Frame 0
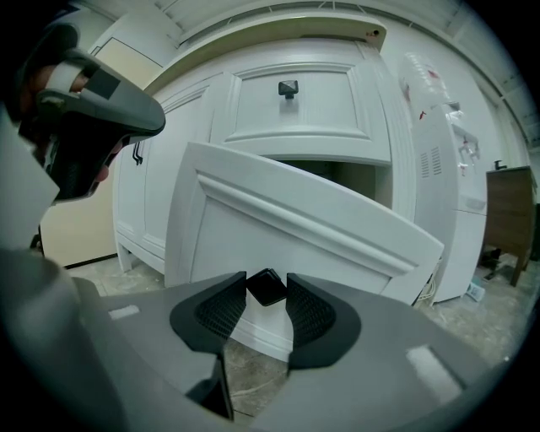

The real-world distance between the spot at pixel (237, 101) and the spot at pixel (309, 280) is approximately 11.2 in.
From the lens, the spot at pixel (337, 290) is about 2.9 in away.
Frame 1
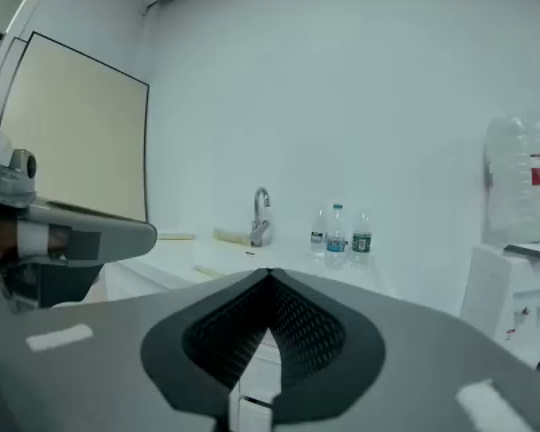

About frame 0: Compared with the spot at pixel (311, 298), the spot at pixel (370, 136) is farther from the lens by 2.5 in.
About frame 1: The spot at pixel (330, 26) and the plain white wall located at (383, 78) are 14.2 in apart.
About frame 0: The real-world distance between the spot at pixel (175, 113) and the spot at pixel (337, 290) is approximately 17.6 in.
